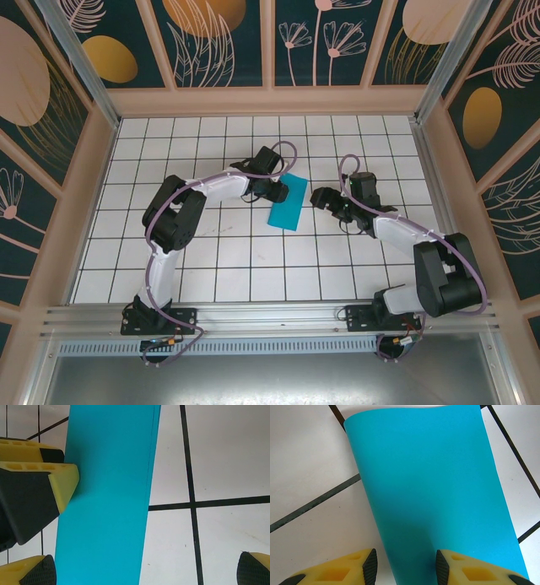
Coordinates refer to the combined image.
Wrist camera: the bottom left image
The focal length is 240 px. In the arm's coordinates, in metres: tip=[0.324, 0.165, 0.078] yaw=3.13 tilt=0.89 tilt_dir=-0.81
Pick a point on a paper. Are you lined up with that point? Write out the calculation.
Paper: pixel (111, 487)
Spot straight below the gripper: (221, 545)
Error right in the image ~ -0.092 m
Error up in the image ~ 0.041 m
Image right, in the arm's axes = (cos(yaw), sin(yaw)) = (cos(3.13), sin(3.13)) = (-1.000, 0.012)
Image up, in the arm's axes = (-sin(yaw), cos(yaw)) = (-0.012, -1.000)
Move = error right * image right + error up * image up = -0.092 * (-1.000, 0.012) + 0.041 * (-0.012, -1.000) = (0.092, -0.042) m
Goal = tip + move = (0.324, 0.165) + (0.092, -0.042) = (0.416, 0.123) m
Distance to move = sqrt(0.092**2 + (-0.042)**2) = 0.101 m
Lined up (within 0.02 m)? 0.101 >= 0.02, so no
